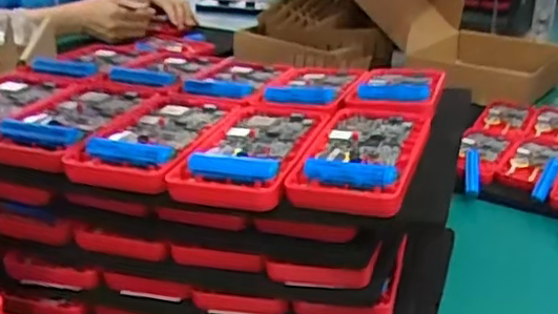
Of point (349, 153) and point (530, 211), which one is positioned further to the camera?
point (530, 211)

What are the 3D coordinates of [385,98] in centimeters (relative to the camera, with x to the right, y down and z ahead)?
(7.4, -4.1, 47.8)

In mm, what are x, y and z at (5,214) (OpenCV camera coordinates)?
(-171, 37, 459)

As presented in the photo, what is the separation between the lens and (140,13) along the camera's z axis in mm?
1213

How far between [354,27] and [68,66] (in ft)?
2.021

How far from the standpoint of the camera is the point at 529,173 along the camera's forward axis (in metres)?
0.733

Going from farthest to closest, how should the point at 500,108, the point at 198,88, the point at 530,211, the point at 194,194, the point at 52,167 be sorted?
the point at 500,108
the point at 530,211
the point at 198,88
the point at 52,167
the point at 194,194

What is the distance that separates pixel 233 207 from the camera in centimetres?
37.4

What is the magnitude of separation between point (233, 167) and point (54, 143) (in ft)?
0.386

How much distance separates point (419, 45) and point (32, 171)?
2.592ft

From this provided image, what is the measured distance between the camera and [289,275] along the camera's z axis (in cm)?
40.3

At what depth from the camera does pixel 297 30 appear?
110.8 centimetres

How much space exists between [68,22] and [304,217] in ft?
2.880

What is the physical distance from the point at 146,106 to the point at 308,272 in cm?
17.7

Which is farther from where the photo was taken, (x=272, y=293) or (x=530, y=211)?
(x=530, y=211)

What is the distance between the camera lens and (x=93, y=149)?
16.41 inches

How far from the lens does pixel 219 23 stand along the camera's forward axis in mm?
1466

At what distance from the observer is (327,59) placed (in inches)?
41.99

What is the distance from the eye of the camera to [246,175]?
1.255ft

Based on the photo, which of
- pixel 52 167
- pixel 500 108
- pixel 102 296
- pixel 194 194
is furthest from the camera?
pixel 500 108

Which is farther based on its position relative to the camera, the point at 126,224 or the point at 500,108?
the point at 500,108

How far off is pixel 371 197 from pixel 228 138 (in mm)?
120

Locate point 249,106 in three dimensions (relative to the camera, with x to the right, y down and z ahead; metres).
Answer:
(-0.020, -0.035, 0.487)
